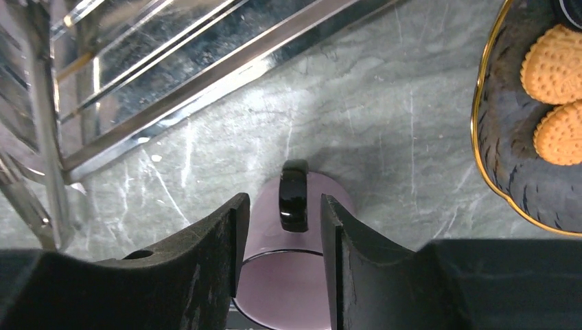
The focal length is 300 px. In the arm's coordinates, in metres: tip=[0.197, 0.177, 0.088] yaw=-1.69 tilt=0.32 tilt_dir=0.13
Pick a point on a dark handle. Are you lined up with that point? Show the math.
Dark handle: pixel (296, 168)
Where the gripper would land: (287, 187)
Gap right in the picture ≈ 0.004 m
Gap up in the picture ≈ 0.002 m
Picture right, in the arm's axes = (cos(yaw), sin(yaw)) = (cos(-1.69), sin(-1.69)) = (-0.119, -0.993)
Picture up, in the arm's axes = (-sin(yaw), cos(yaw)) = (0.993, -0.119)
Move = gap right × picture right + gap up × picture up = 0.004 × (-0.119, -0.993) + 0.002 × (0.993, -0.119) = (0.002, -0.004) m
Goal = tip + move = (0.197, 0.177) + (0.002, -0.004) = (0.199, 0.173) m
Length of the move = √(0.002² + (-0.004)²) = 0.004 m
Lined up (within 0.02 m)? 0.004 < 0.02, so yes
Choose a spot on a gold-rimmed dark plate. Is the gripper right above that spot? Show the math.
Gold-rimmed dark plate: pixel (538, 185)
Where the gripper would land: (287, 187)
Gap right in the picture ≈ 0.182 m
Gap up in the picture ≈ -0.038 m
Picture right, in the arm's axes = (cos(yaw), sin(yaw)) = (cos(-1.69), sin(-1.69)) = (-0.119, -0.993)
Picture up, in the arm's axes = (-sin(yaw), cos(yaw)) = (0.993, -0.119)
Move = gap right × picture right + gap up × picture up = 0.182 × (-0.119, -0.993) + (-0.038) × (0.993, -0.119) = (-0.059, -0.176) m
Goal = tip + move = (0.197, 0.177) + (-0.059, -0.176) = (0.138, 0.001) m
Length of the move = √((-0.059)² + (-0.176)²) = 0.186 m
Lined up (within 0.02 m)? 0.186 ≥ 0.02, so no
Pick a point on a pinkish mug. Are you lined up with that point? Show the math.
Pinkish mug: pixel (281, 293)
Where the gripper would land: (287, 187)
Gap right in the picture ≈ -0.005 m
Gap up in the picture ≈ -0.086 m
Picture right, in the arm's axes = (cos(yaw), sin(yaw)) = (cos(-1.69), sin(-1.69)) = (-0.119, -0.993)
Picture up, in the arm's axes = (-sin(yaw), cos(yaw)) = (0.993, -0.119)
Move = gap right × picture right + gap up × picture up = -0.005 × (-0.119, -0.993) + (-0.086) × (0.993, -0.119) = (-0.085, 0.015) m
Goal = tip + move = (0.197, 0.177) + (-0.085, 0.015) = (0.112, 0.192) m
Length of the move = √((-0.085)² + 0.015²) = 0.086 m
Lined up (within 0.02 m)? 0.086 ≥ 0.02, so no
